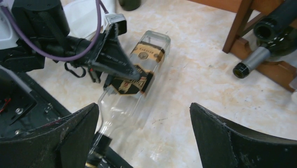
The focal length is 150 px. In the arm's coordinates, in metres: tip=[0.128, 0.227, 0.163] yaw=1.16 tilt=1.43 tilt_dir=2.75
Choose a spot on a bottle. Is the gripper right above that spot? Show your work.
Bottle: at (140, 70)
Going straight down, the gripper lands at: (158, 140)
Gap right in the picture ≈ -0.022 m
Gap up in the picture ≈ 0.105 m
Picture right, in the arm's axes = (cos(yaw), sin(yaw)) = (cos(1.16), sin(1.16)) = (0.399, 0.917)
Picture up, in the arm's axes = (-sin(yaw), cos(yaw)) = (-0.917, 0.399)
Move = gap right × picture right + gap up × picture up = -0.022 × (0.399, 0.917) + 0.105 × (-0.917, 0.399) = (-0.105, 0.022) m
New position = tip + move = (0.128, 0.227) + (-0.105, 0.022) = (0.023, 0.249) m
Distance to move = √((-0.105)² + 0.022²) = 0.107 m
Lined up (within 0.02 m)? 0.107 ≥ 0.02, so no
